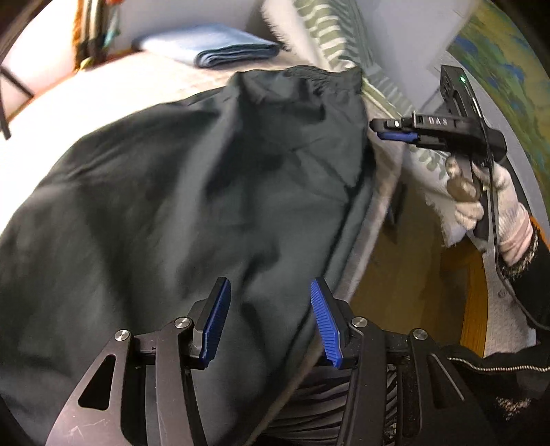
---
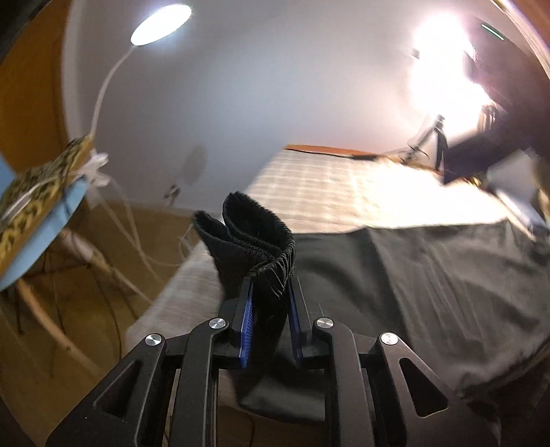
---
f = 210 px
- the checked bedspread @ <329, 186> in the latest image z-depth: 0.35m
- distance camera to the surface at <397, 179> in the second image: 0.38m
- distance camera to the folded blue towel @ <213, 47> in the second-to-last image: 0.24m
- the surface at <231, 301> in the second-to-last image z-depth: 0.11m
